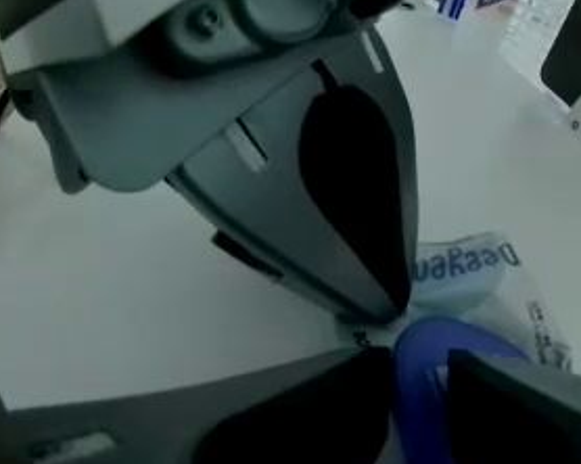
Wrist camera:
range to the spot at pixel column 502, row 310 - 12 centimeters
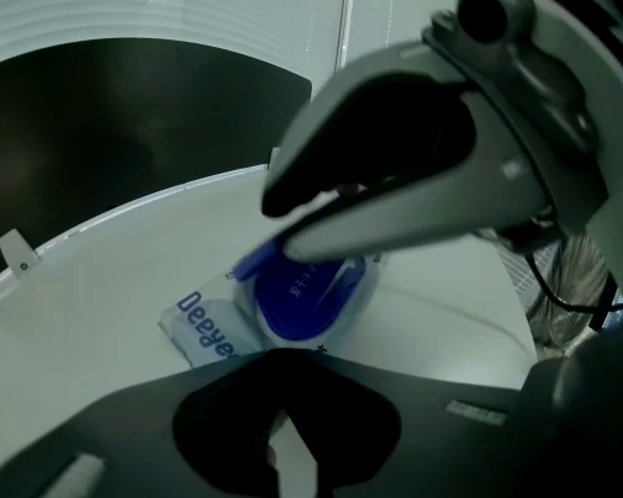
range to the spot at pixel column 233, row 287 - 12 centimeters
